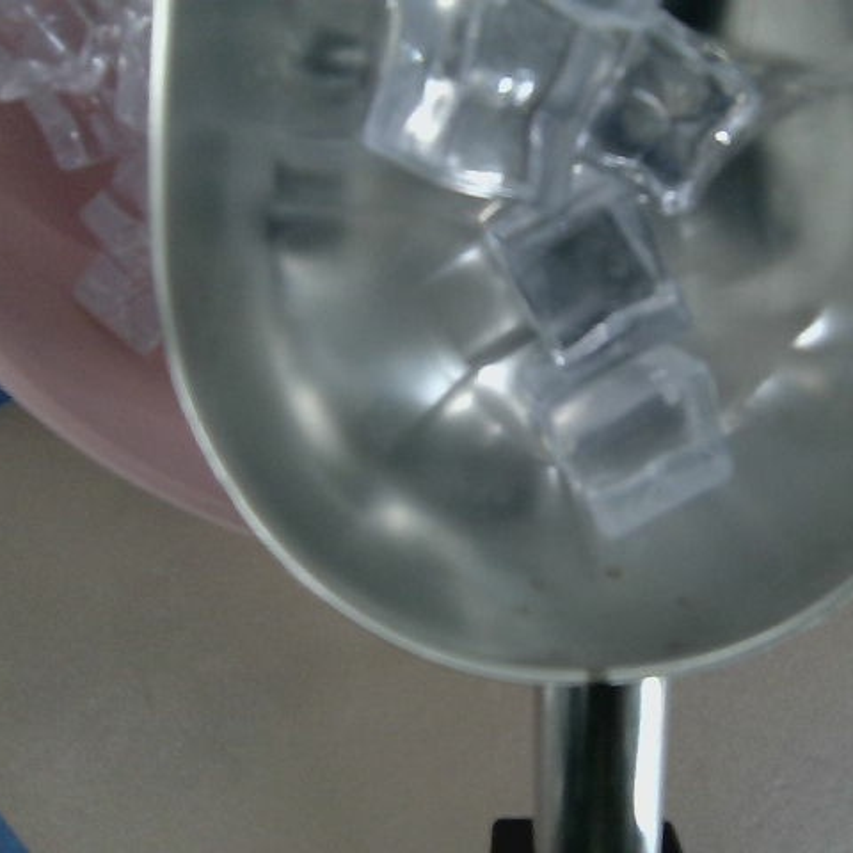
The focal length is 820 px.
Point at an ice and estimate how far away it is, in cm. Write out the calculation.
Pixel: (489, 84)
Opposite edges: (383, 62), (587, 120)
Apparent span = √((587 - 383)² + (120 - 62)²) = 212 px
Actual span ≈ 2.8 cm
Depth = focal length · actual span / apparent span = 820 · 2.8 / 212 = 10.8 cm
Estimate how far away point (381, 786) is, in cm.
24.5
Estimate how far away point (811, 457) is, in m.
0.111
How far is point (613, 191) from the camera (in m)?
0.113
